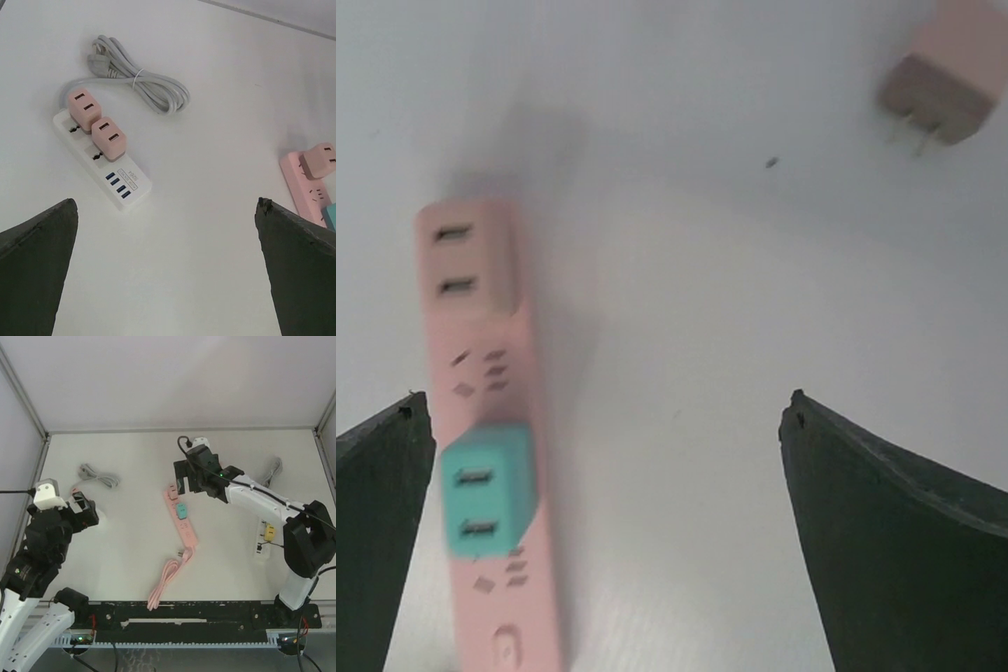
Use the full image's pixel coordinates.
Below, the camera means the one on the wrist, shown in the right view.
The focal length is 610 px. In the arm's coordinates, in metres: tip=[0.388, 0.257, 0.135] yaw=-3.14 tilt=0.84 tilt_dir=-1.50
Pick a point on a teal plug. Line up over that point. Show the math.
Teal plug: pixel (483, 493)
Spot straight below the gripper: (630, 357)
Error right in the picture ≈ -0.048 m
Error up in the picture ≈ -0.041 m
Picture right, in the arm's axes = (cos(yaw), sin(yaw)) = (cos(-3.14), sin(-3.14)) = (-1.000, -0.002)
Picture up, in the arm's axes = (-sin(yaw), cos(yaw)) = (0.002, -1.000)
Move = error right × picture right + error up × picture up = -0.048 × (-1.000, -0.002) + (-0.041) × (0.002, -1.000) = (0.048, 0.041) m
Target = tip + move = (0.388, 0.257) + (0.048, 0.041) = (0.436, 0.298) m
Length of the move = √(0.048² + 0.041²) = 0.063 m
Lined up to begin with (within 0.02 m)? 0.063 ≥ 0.02, so no
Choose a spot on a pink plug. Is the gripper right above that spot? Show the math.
Pink plug: pixel (465, 256)
Spot straight below the gripper: (630, 357)
Error right in the picture ≈ -0.054 m
Error up in the picture ≈ 0.041 m
Picture right, in the arm's axes = (cos(yaw), sin(yaw)) = (cos(-3.14), sin(-3.14)) = (-1.000, -0.002)
Picture up, in the arm's axes = (-sin(yaw), cos(yaw)) = (0.002, -1.000)
Move = error right × picture right + error up × picture up = -0.054 × (-1.000, -0.002) + 0.041 × (0.002, -1.000) = (0.054, -0.041) m
Target = tip + move = (0.388, 0.257) + (0.054, -0.041) = (0.442, 0.216) m
Length of the move = √(0.054² + (-0.041)²) = 0.068 m
Lined up (within 0.02 m)? 0.068 ≥ 0.02, so no
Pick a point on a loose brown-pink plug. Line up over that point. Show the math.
Loose brown-pink plug: pixel (955, 63)
Spot straight below the gripper: (630, 357)
Error right in the picture ≈ 0.129 m
Error up in the picture ≈ 0.121 m
Picture right, in the arm's axes = (cos(yaw), sin(yaw)) = (cos(-3.14), sin(-3.14)) = (-1.000, -0.002)
Picture up, in the arm's axes = (-sin(yaw), cos(yaw)) = (0.002, -1.000)
Move = error right × picture right + error up × picture up = 0.129 × (-1.000, -0.002) + 0.121 × (0.002, -1.000) = (-0.129, -0.121) m
Target = tip + move = (0.388, 0.257) + (-0.129, -0.121) = (0.259, 0.136) m
Length of the move = √((-0.129)² + (-0.121)²) = 0.177 m
Lined up to begin with (within 0.02 m)? 0.177 ≥ 0.02, so no
